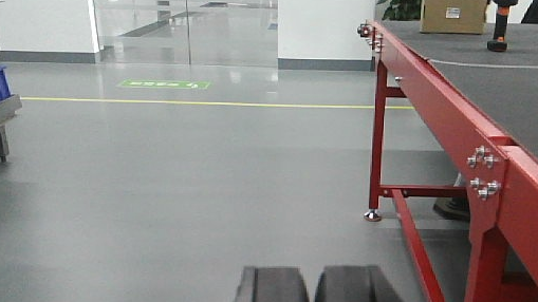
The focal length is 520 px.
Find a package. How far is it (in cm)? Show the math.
Position in the image: (449, 12)
Edge pixels: (422, 11), (484, 13)
Size in the image = √((484 − 422)² + (13 − 11)²) = 62 px
Actual size ≈ 22.4 cm
Distance from the camera = focal length × actual size / size in the image = 520 × 22.4 / 62 = 187.9 cm
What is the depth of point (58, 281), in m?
1.730
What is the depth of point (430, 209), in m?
2.297
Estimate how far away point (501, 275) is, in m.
0.733
